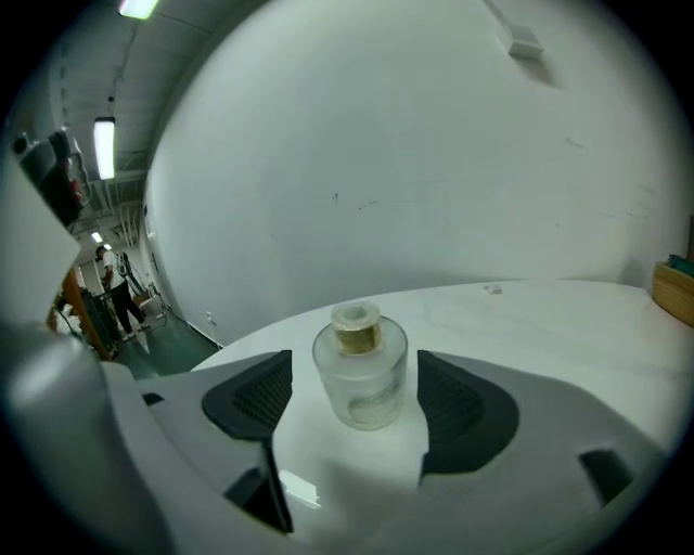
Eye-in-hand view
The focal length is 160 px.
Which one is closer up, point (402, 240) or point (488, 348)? point (488, 348)
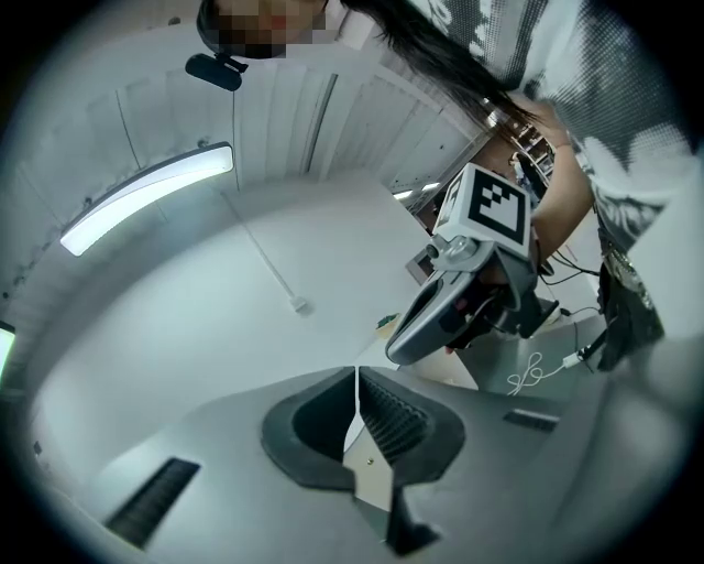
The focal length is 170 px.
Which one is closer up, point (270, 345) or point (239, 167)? point (270, 345)
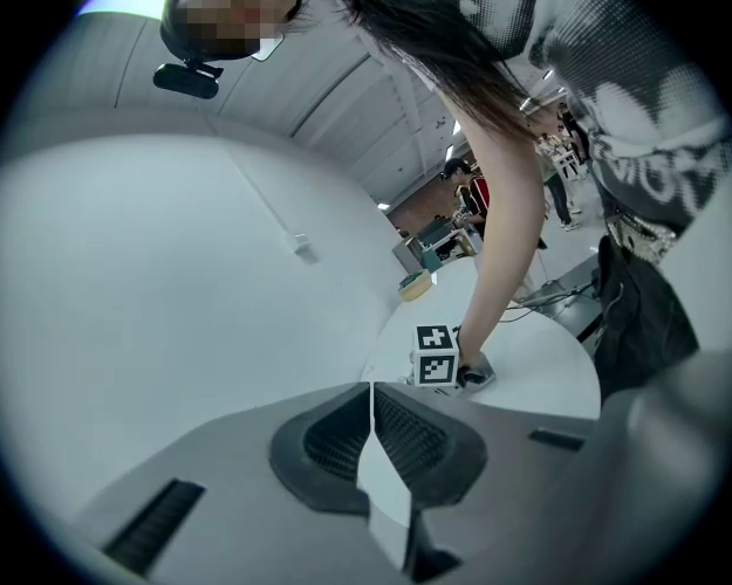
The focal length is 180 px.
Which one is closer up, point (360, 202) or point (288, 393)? point (288, 393)
